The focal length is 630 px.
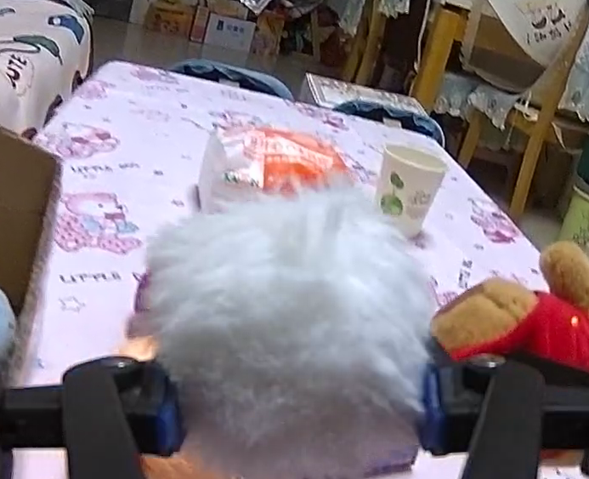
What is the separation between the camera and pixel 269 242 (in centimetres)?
11.8

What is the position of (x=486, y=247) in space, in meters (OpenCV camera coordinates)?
(0.188, 0.009, 0.606)

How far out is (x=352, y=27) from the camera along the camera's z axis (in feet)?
8.361

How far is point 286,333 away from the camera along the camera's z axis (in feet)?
0.362

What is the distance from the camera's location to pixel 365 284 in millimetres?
113

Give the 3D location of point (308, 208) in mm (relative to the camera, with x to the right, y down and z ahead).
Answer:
(3, -6, 124)

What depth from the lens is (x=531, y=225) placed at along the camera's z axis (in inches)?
78.43

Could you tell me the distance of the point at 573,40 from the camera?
5.340 ft

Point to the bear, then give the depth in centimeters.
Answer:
(556, 318), 17.3 centimeters

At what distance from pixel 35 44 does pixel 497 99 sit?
142.3cm

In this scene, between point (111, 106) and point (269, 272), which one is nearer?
point (269, 272)

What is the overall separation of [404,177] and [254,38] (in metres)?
3.349

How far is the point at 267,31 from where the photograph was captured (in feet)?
12.065

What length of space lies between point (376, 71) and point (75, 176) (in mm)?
2055

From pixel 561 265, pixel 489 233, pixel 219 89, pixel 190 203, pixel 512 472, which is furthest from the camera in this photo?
pixel 219 89

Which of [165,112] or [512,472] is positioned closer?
[512,472]

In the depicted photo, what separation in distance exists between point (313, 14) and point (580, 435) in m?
3.924

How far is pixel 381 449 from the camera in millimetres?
115

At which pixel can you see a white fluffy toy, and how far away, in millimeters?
(288,327), 110 millimeters
